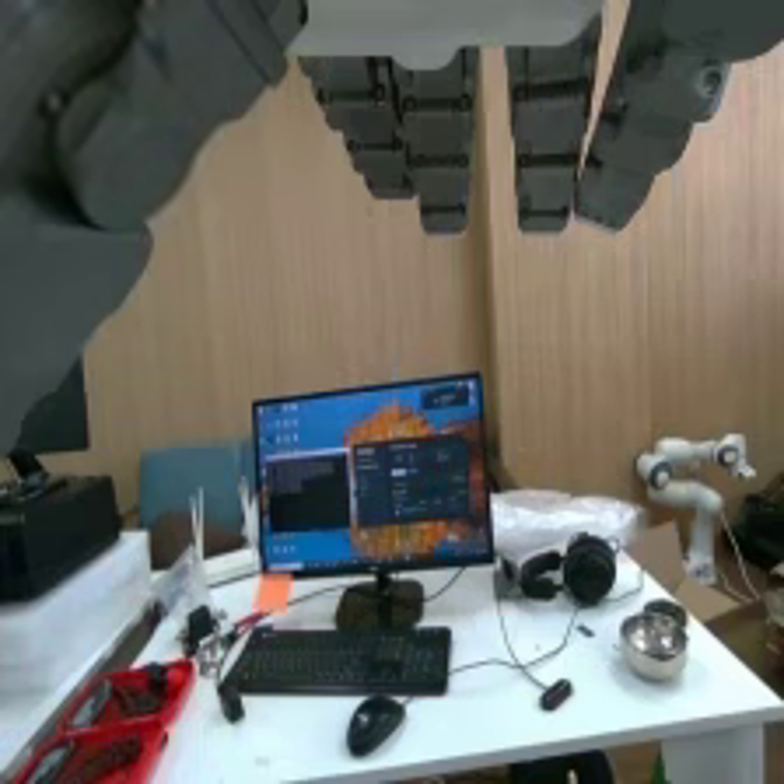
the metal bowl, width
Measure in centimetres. 10.7
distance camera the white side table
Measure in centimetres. 76.4
